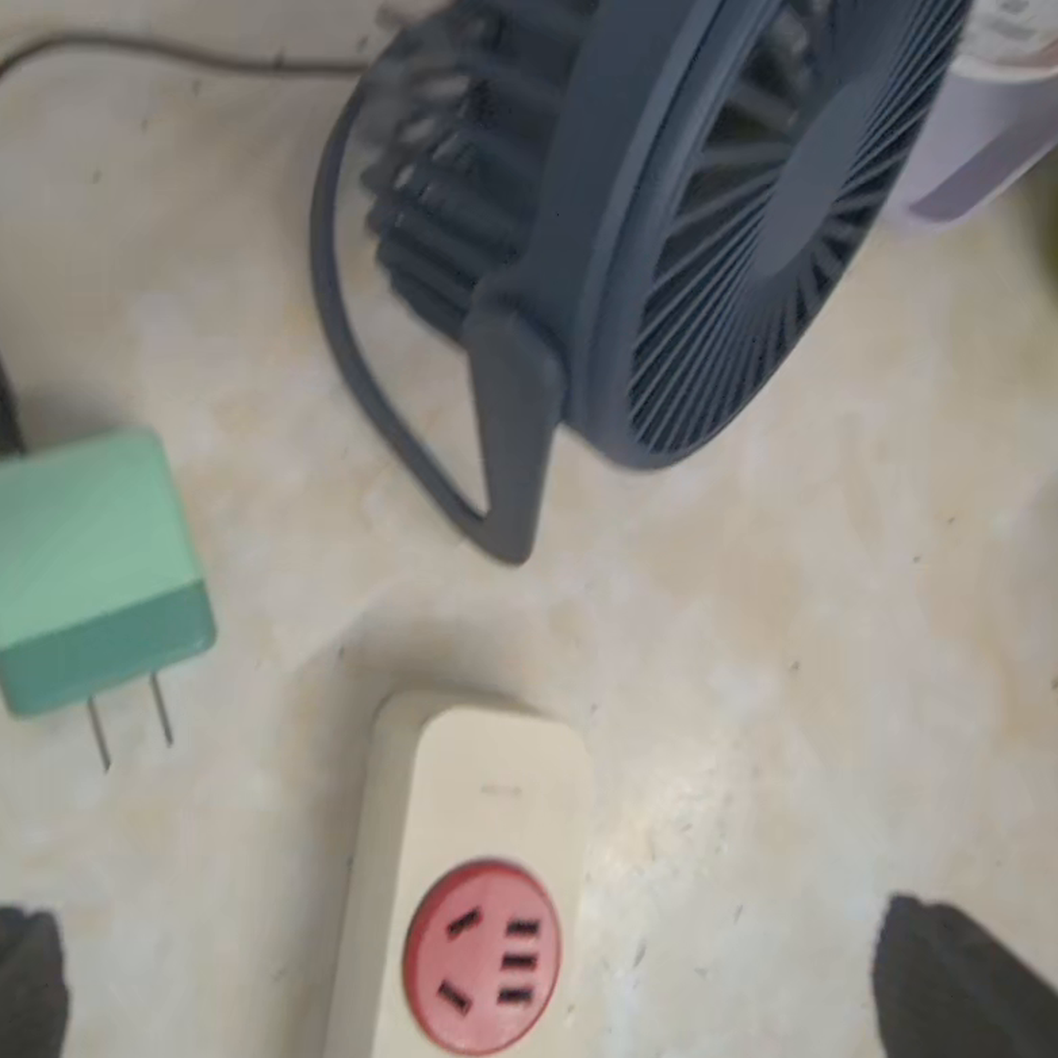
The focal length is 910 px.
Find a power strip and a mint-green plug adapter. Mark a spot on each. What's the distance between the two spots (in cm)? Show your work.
Power strip: at (452, 1041), depth ~ 19.0 cm
Mint-green plug adapter: at (73, 517), depth ~ 17.9 cm
Gap in the image plane ~ 12.8 cm
Depth gap = 19.0 - 17.9 = 1.1 cm
Total distance = sqrt(gap in the image plane**2 + depth gap**2) = sqrt(12.8**2 + 1.1**2) = 12.8 cm
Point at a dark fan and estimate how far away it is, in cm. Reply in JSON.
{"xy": [659, 94], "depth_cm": 12.3}
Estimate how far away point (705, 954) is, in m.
0.244
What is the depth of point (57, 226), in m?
0.204
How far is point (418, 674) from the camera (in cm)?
22.4
